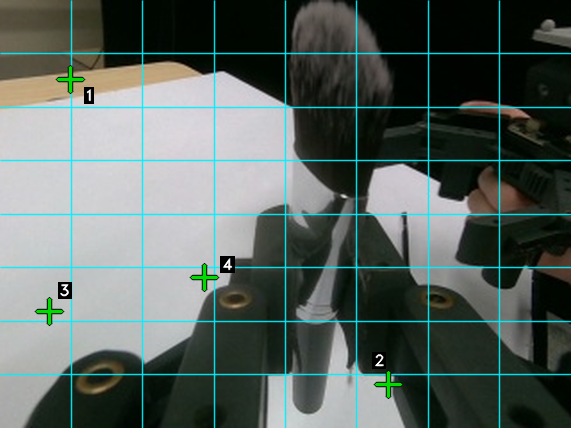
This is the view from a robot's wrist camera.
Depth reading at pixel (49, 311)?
roughly 21.8 centimetres
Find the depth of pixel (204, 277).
roughly 27.3 centimetres
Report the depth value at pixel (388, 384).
roughly 24.7 centimetres
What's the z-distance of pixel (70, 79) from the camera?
roughly 49.0 centimetres
